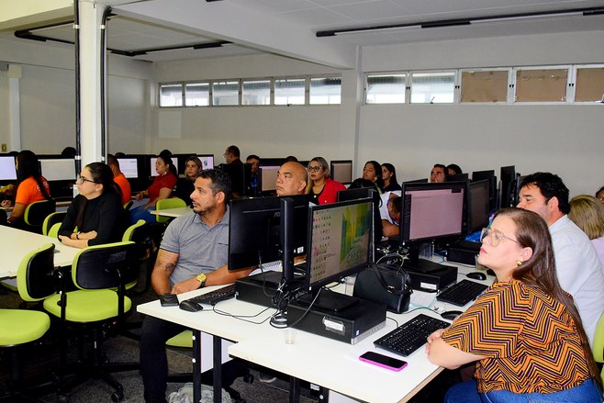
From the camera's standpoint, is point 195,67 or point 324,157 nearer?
point 324,157

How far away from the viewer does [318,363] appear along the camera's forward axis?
75.0 inches

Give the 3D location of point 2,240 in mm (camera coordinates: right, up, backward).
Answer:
(-2126, -281, -3769)

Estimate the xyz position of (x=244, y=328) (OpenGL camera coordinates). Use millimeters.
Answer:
(-245, -541, -2249)

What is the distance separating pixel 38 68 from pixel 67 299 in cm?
770

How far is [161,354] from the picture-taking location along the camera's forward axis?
8.80 feet

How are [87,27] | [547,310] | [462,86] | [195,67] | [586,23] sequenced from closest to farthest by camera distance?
[547,310]
[87,27]
[586,23]
[462,86]
[195,67]

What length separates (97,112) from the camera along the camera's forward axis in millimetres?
4751

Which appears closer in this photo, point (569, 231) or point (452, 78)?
point (569, 231)

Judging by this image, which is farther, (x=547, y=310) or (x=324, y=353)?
(x=324, y=353)

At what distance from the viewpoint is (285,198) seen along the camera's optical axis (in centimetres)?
231

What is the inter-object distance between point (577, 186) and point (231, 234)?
571cm

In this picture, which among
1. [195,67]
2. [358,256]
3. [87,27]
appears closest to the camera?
[358,256]

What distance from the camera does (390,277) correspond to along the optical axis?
8.25 feet

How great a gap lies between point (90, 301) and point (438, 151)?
18.7 ft

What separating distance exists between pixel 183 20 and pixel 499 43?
165 inches

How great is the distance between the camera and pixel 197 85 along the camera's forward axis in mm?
10480

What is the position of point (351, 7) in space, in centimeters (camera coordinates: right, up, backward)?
(55, 215, -589)

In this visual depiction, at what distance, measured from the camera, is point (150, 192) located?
24.3 ft

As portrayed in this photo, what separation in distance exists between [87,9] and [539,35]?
5.39m

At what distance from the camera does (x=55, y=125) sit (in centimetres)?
986

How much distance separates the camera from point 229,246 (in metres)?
2.53

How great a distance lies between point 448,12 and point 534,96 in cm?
196
